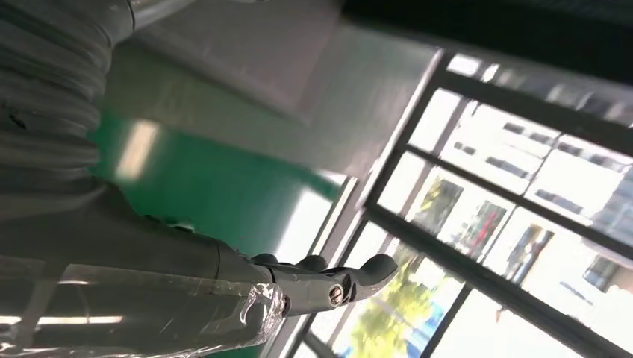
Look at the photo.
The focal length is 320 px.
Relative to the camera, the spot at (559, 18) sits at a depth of 27.7 centimetres.
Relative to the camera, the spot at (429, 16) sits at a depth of 33.6 centimetres.
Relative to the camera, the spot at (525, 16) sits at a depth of 29.0 centimetres.
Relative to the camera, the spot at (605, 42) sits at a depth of 26.4 centimetres.
